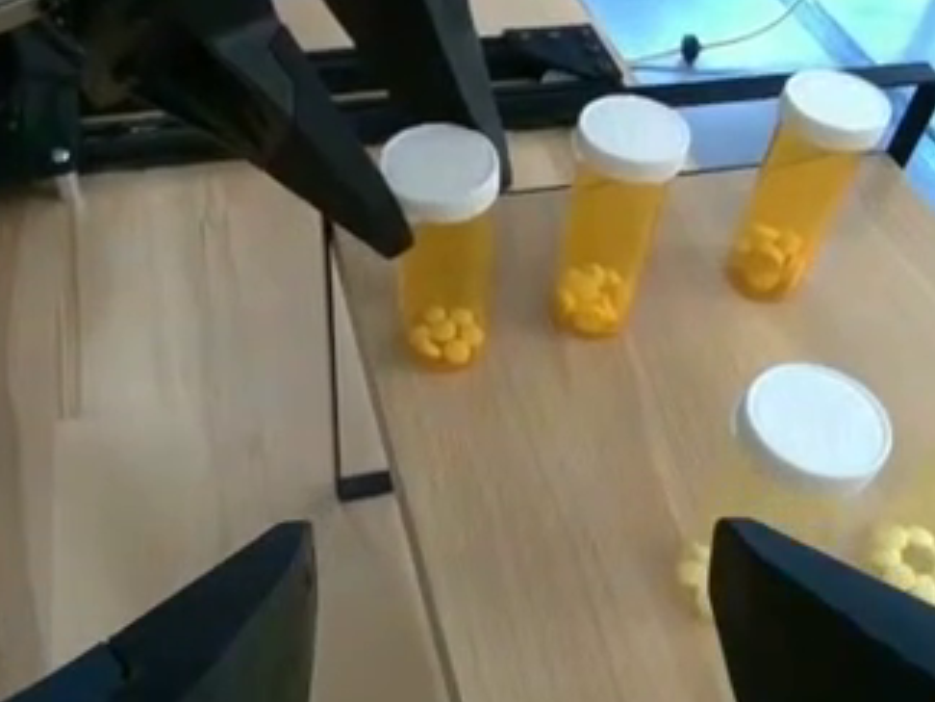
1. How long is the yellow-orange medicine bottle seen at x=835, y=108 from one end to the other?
6.4cm
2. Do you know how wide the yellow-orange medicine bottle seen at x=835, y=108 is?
2.4cm
